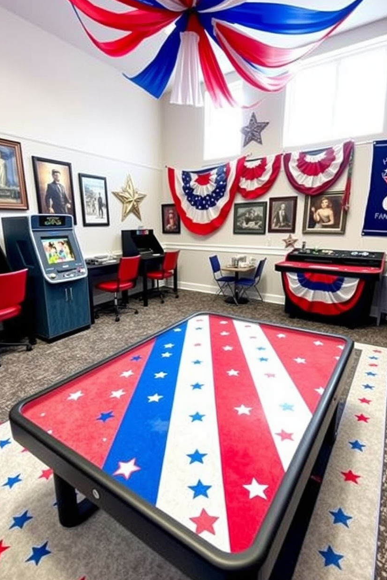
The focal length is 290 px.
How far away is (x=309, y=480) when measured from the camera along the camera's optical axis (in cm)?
162

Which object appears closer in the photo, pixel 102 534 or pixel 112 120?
pixel 102 534

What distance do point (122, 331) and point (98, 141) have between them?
10.5 feet

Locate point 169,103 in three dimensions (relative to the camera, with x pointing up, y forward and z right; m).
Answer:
(3.82, 5.72, -0.49)

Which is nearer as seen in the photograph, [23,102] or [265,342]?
[265,342]

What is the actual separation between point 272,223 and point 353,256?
4.68ft

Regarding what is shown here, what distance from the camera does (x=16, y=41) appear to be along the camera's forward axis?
3.52 meters

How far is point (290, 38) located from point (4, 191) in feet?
14.5

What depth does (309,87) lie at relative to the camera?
4.42 m

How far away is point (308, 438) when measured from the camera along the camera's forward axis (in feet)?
3.73

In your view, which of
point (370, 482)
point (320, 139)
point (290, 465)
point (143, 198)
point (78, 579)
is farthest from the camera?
point (143, 198)

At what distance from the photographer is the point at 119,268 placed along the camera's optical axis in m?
4.33

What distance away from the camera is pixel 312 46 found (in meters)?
2.28

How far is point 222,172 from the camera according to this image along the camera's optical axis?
17.2 feet

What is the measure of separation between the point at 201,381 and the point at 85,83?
4.96 meters

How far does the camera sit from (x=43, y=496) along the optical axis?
1649 millimetres

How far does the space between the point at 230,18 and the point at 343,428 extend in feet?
10.5

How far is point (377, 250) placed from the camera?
4.18 m

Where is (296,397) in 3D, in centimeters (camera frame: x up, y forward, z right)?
(-51, 142, 50)

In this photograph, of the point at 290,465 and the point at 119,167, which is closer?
the point at 290,465

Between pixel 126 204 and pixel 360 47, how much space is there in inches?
170

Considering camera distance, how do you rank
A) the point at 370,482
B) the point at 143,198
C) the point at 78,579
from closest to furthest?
the point at 78,579
the point at 370,482
the point at 143,198

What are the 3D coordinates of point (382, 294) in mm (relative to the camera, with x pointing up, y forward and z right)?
(-56, 3955, 2581)
